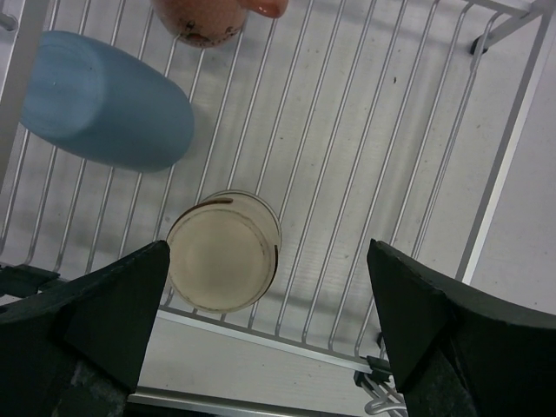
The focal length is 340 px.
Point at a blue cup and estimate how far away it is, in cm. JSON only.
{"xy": [97, 102], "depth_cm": 16.3}
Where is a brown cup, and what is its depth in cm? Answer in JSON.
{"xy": [203, 23], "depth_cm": 22.7}
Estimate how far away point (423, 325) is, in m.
0.09
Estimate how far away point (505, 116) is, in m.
0.32
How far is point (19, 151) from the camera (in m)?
0.31
